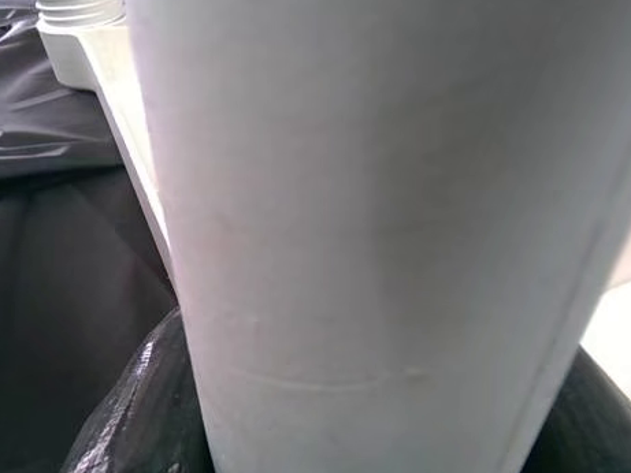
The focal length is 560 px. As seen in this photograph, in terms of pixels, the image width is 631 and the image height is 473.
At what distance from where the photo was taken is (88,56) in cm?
29.5

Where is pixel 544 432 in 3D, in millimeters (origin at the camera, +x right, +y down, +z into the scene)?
(25, 21, 61)

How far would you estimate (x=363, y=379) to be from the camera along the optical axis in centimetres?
5.0

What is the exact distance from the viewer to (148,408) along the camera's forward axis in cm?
6.2

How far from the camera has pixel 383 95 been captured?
4.2cm

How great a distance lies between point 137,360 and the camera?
70 mm

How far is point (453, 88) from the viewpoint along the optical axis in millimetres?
41

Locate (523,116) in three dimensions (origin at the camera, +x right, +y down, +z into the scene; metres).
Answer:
(0.016, -0.009, 0.043)

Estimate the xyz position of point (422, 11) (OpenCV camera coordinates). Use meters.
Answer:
(0.007, -0.016, 0.039)

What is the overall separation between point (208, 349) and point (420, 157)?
0.091ft

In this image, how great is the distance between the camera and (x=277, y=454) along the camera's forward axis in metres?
0.055

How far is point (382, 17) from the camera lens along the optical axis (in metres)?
0.040

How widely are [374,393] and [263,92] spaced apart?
28mm

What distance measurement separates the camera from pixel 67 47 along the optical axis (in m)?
0.304

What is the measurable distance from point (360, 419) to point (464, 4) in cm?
3.6

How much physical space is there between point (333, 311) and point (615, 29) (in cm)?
3.0

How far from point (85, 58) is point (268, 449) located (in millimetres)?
296
